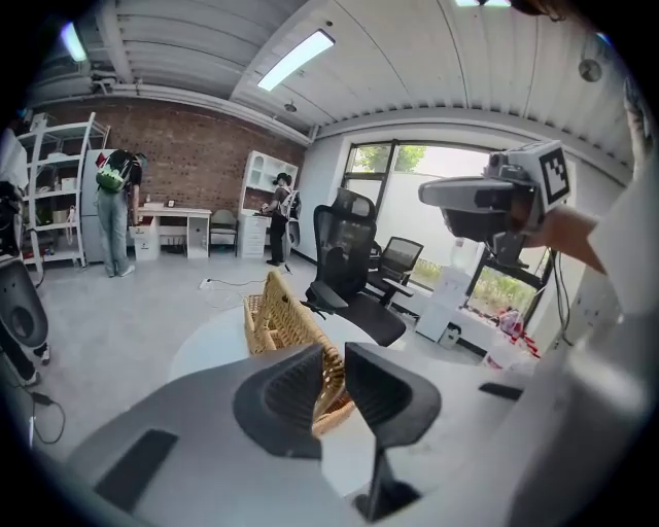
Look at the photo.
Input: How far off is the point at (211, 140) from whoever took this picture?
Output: The camera is 6.0 feet from the point at (211, 140).
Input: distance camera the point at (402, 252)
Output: About 6.3 feet.
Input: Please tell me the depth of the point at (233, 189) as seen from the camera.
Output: Its depth is about 8.2 feet.
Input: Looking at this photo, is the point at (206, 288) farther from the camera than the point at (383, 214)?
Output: No
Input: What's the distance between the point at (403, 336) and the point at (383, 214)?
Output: It comes to 6.4 feet.
